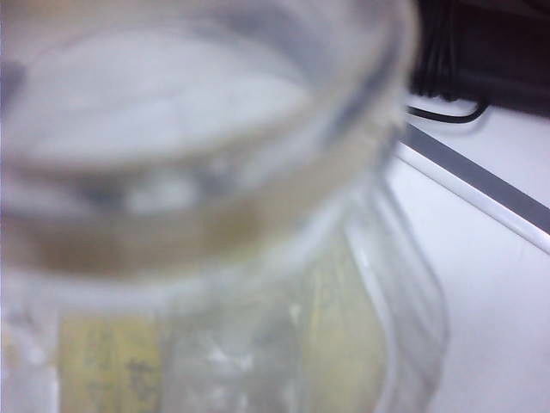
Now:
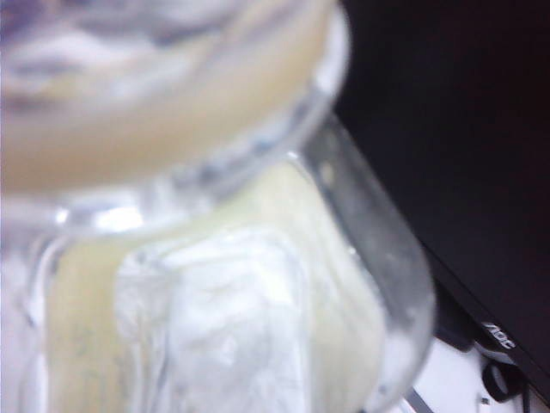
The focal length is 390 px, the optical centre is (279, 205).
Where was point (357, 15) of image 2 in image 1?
out of view
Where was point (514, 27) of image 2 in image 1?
out of view
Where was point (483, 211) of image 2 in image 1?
out of view
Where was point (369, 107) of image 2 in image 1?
out of view
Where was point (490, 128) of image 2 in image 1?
out of view
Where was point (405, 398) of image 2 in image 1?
[495, 201]
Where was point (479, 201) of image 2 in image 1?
out of view
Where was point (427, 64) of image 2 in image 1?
out of view
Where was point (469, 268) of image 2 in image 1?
out of view
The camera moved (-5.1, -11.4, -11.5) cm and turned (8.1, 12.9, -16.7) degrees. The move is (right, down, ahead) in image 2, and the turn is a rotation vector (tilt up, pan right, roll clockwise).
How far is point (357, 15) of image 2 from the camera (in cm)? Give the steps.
Match in image 1: out of view, so can't triangulate
Depth by eye ≈ 29.7 cm
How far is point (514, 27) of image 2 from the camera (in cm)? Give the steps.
Match in image 1: out of view, so can't triangulate
Depth by eye ≈ 23.5 cm
